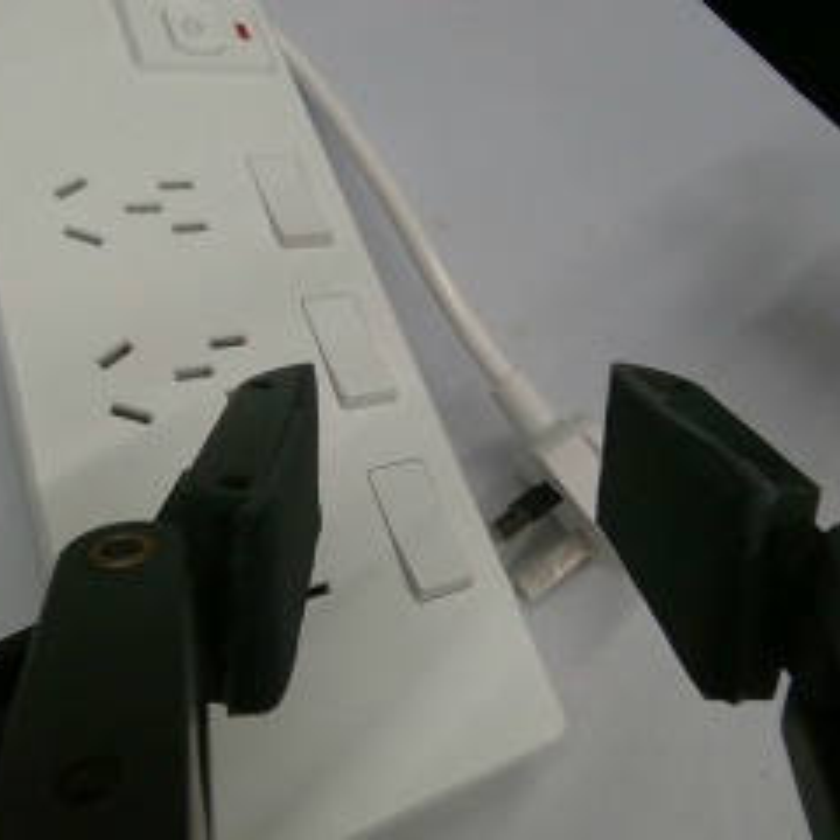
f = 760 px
Would cropping away the right half of the photo leave the power strip in it? Yes.
Of left or right, which half of the picture lacks the power strip? Right.
